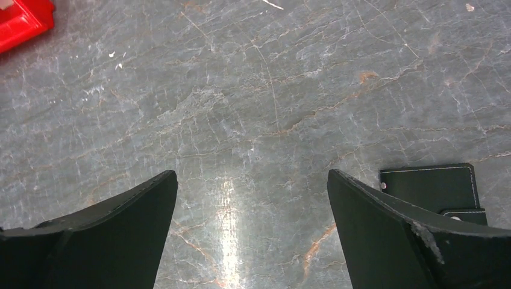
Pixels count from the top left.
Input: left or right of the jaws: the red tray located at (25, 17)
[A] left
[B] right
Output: A
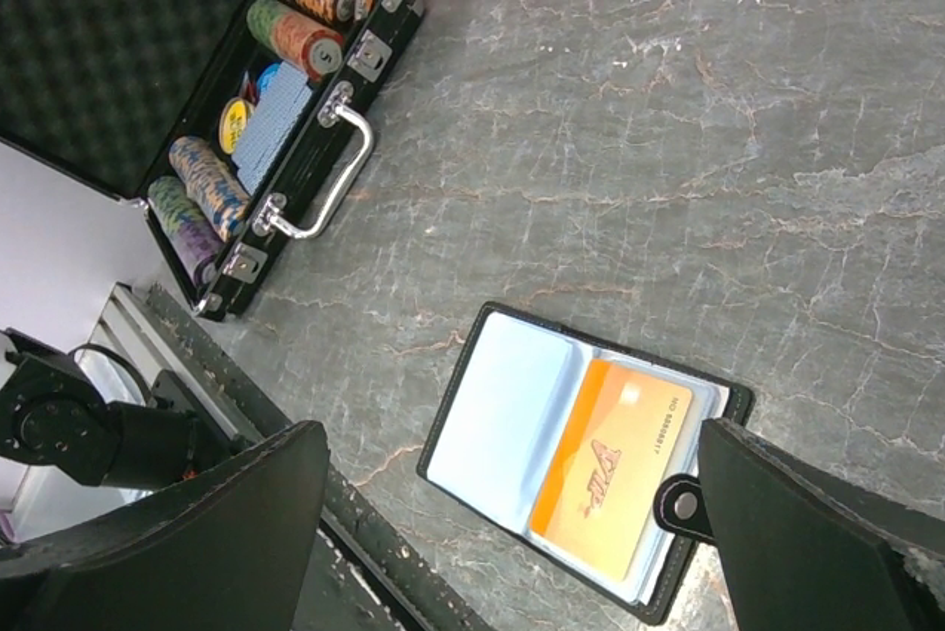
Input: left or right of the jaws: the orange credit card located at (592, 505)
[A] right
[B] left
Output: A
